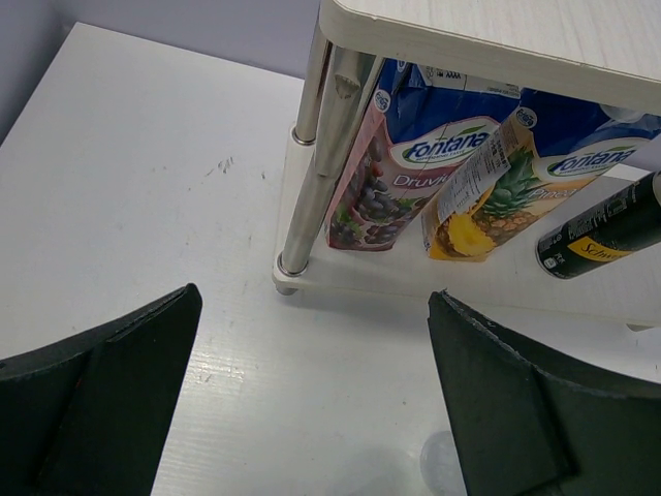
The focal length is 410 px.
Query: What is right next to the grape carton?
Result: The carton with a pineapple on it is next to the grape carton.
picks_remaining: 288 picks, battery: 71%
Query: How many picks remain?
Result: There are 288 picks remaining.
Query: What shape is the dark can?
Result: A cylinder
Query: Measure how much further back pixel x=211, y=76 is relative to the shelf located at x=496, y=31. [centimeters] Round it. Leave out the unit.
Result: 40
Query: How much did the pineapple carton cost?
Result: Can't tell from the photo
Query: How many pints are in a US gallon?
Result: 8 pints
